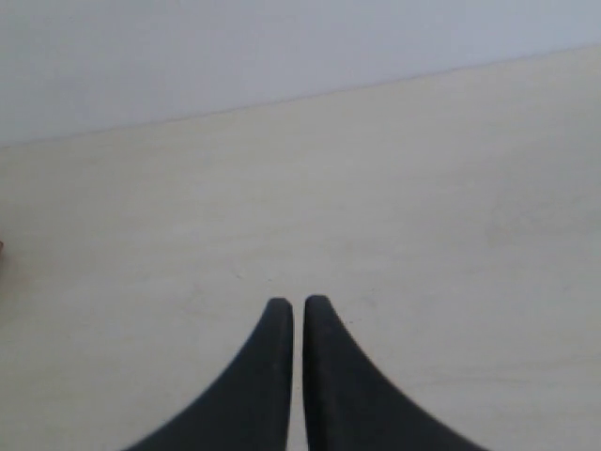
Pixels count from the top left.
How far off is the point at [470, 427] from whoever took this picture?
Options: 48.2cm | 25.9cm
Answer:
25.9cm
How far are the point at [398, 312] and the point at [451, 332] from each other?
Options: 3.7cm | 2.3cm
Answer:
3.7cm
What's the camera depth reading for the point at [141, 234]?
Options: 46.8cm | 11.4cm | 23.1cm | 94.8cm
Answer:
46.8cm
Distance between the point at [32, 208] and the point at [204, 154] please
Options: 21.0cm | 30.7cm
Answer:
21.0cm
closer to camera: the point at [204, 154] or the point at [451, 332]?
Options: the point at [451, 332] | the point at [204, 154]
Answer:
the point at [451, 332]
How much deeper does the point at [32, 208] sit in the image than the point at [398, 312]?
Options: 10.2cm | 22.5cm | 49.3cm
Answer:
22.5cm
